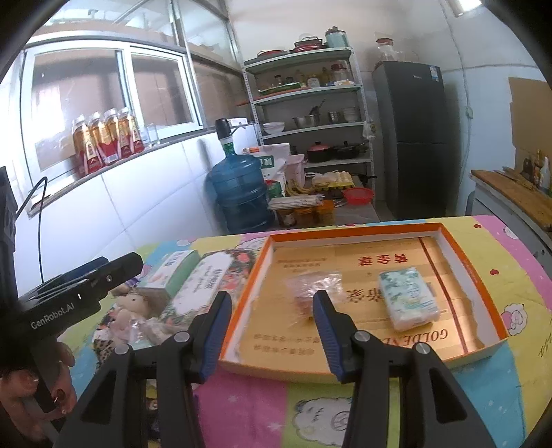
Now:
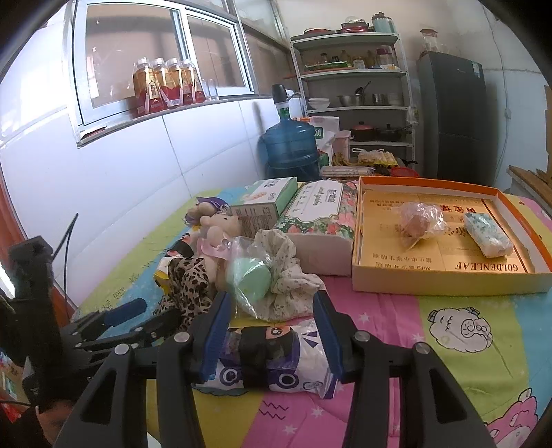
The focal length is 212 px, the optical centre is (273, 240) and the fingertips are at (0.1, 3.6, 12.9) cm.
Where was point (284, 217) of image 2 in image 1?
[169, 304]
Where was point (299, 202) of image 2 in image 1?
[185, 286]
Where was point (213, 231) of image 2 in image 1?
[120, 316]
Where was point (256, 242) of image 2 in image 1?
[142, 332]
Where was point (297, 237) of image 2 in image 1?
[171, 329]
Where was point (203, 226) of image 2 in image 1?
[119, 306]
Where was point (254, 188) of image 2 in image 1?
[158, 266]
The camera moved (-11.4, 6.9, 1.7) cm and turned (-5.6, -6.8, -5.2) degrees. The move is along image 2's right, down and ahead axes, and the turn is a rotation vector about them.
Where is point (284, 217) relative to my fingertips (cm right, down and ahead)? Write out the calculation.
Match in image 1: (169, 304)
Lens distortion: too large to triangulate
Depth by eye: about 22.7 cm
Right of the camera = (x - centre x) * depth / focal length = (284 - 273) * 22.7 / 212 = 1.2 cm
Down from the camera = (y - centre y) * depth / focal length = (217 - 240) * 22.7 / 212 = -2.5 cm
Offset = (right, down, depth) - fingertips = (1.2, -2.5, 22.7) - (0.1, 3.6, 12.9) = (1.1, -6.1, 9.8) cm
Would closing now pinch that exact spot? no
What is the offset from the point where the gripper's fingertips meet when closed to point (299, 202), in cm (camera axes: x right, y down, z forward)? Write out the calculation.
Match in image 1: (185, 286)
Lens distortion: too large to triangulate
Depth by eye: about 24.5 cm
Right of the camera = (x - centre x) * depth / focal length = (299 - 273) * 24.5 / 212 = 3.0 cm
Down from the camera = (y - centre y) * depth / focal length = (202 - 240) * 24.5 / 212 = -4.4 cm
Offset = (right, down, depth) - fingertips = (3.0, -4.4, 24.5) - (0.1, 3.6, 12.9) = (2.9, -8.0, 11.6) cm
Would closing now pinch that exact spot? no
